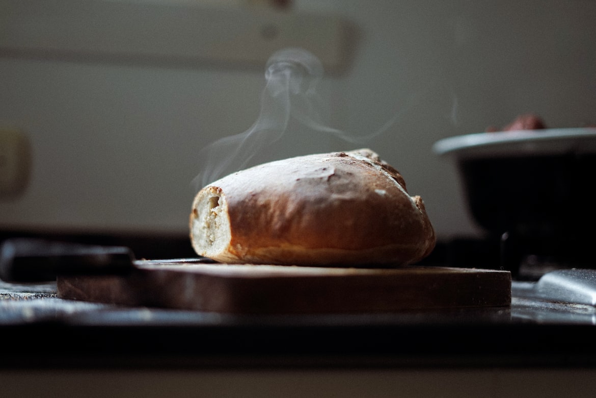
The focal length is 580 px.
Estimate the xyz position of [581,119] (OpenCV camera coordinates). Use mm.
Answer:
(817, -228, 1685)

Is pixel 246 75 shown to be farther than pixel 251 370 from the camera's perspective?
Yes

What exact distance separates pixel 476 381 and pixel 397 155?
121 centimetres

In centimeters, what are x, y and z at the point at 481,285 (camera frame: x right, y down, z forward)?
(19, 9, 62)

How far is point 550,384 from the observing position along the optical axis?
456mm

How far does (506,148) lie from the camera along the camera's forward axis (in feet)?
3.48

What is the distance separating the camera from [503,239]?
100 centimetres

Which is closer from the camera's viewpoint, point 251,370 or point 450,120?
point 251,370

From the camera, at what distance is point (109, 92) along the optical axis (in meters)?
1.57

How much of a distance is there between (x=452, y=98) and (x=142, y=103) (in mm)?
859

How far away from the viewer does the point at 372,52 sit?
1.63 meters

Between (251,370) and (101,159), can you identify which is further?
(101,159)

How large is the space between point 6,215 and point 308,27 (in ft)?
3.02

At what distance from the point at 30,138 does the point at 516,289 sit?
49.7 inches

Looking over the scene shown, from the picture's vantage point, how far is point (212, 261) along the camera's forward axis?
77 cm

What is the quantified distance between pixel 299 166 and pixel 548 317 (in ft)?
1.02

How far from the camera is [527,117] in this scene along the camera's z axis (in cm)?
112

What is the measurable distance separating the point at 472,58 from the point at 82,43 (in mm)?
1065

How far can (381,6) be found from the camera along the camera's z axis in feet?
5.35

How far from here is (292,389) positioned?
43cm

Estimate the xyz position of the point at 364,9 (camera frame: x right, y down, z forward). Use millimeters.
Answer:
(184, -523, 1619)
